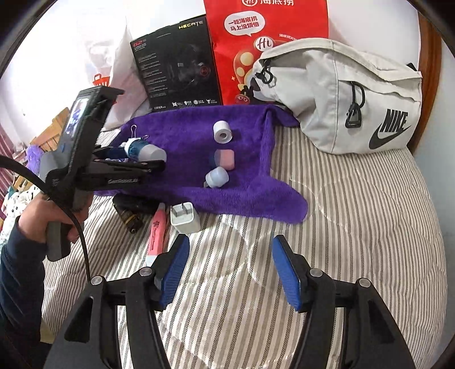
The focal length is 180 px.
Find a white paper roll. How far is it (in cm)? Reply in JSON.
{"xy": [221, 131], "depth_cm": 26.3}
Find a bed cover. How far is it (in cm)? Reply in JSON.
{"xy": [370, 224], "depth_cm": 16.5}
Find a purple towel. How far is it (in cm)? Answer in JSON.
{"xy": [184, 132], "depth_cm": 32.2}
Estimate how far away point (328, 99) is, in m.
0.179
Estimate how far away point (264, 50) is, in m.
0.232
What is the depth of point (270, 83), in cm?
23.0
